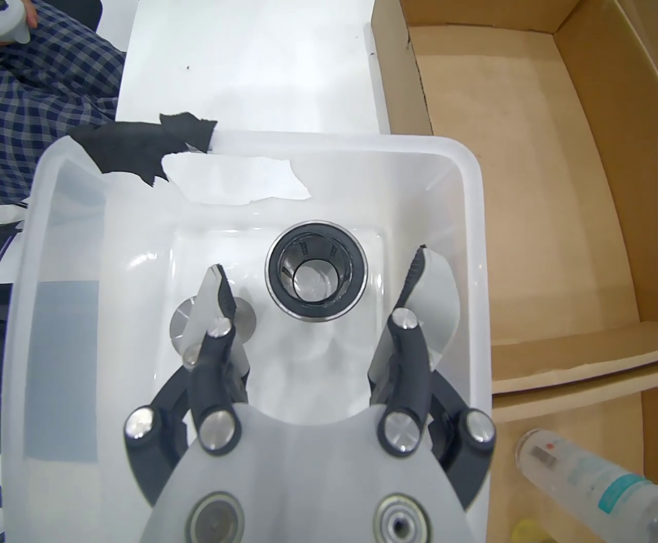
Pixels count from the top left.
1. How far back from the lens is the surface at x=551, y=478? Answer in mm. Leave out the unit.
136
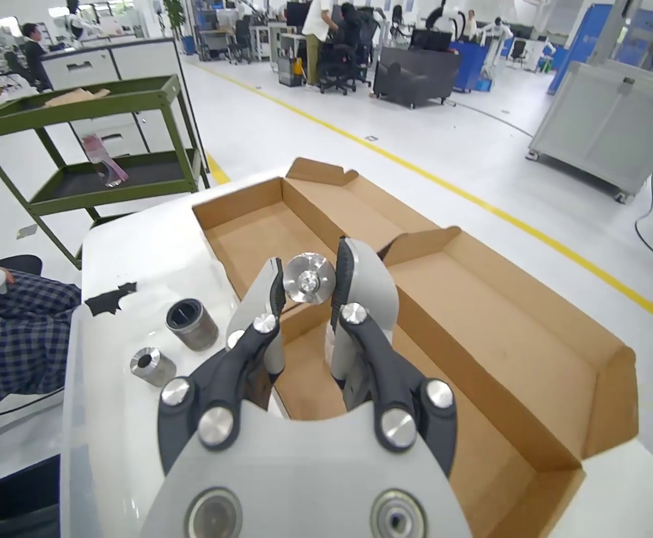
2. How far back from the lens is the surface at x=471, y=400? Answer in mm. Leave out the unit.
312
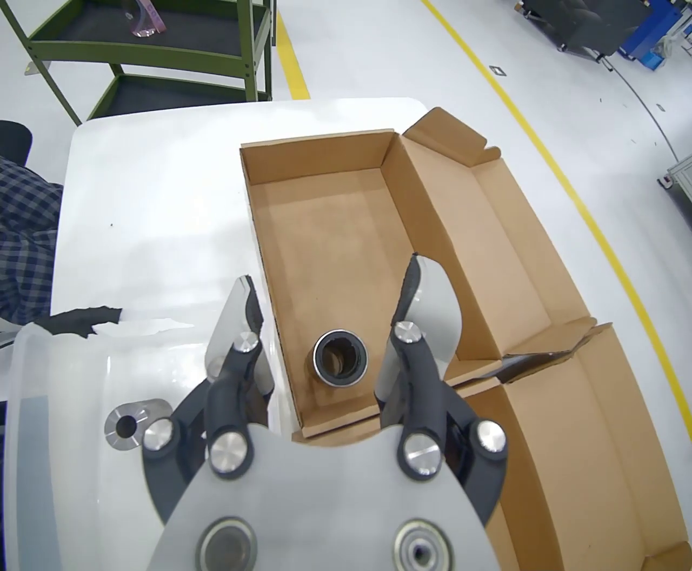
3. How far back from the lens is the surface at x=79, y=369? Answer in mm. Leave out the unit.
251
